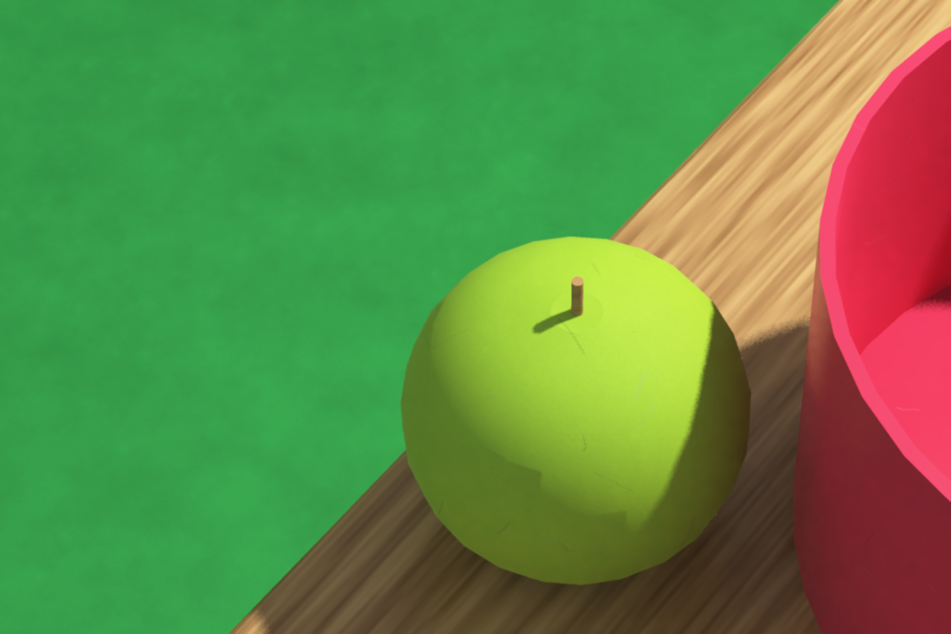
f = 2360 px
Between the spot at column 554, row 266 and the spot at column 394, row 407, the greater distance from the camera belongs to the spot at column 394, row 407.
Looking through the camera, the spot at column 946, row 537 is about 43.6 cm away.
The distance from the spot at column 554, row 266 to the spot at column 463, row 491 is 5.1 cm.
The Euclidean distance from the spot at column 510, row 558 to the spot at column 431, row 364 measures 4.4 cm.
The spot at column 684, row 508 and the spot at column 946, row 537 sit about 7.1 cm from each other.
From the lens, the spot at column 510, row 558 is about 49.8 cm away.
